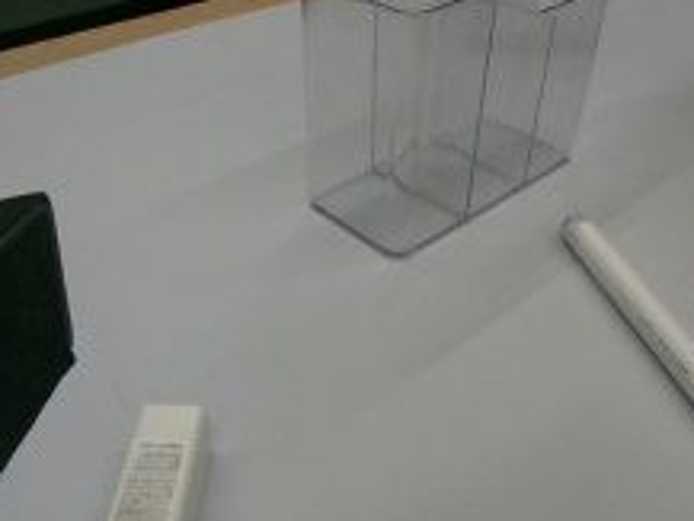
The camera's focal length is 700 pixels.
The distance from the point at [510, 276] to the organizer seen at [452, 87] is 79 mm.
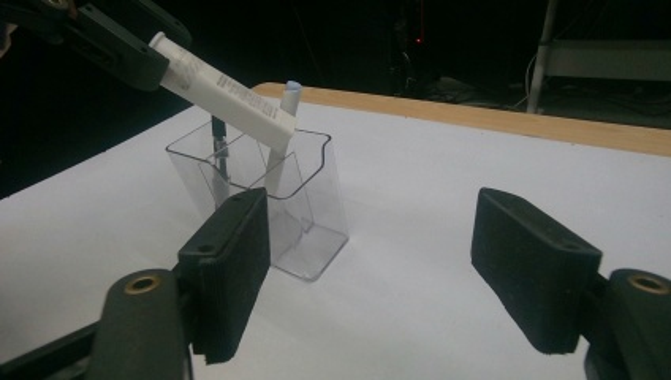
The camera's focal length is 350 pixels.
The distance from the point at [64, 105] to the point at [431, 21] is 1760 mm.
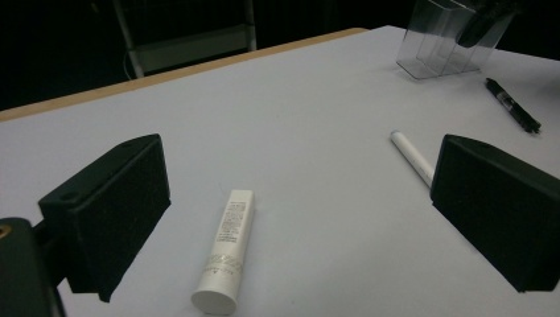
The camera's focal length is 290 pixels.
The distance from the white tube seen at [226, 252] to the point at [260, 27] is 2436 mm.
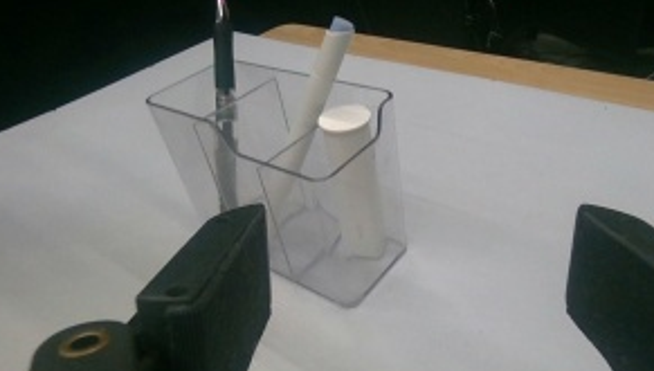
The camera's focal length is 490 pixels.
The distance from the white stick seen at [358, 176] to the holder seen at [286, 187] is 34 mm.
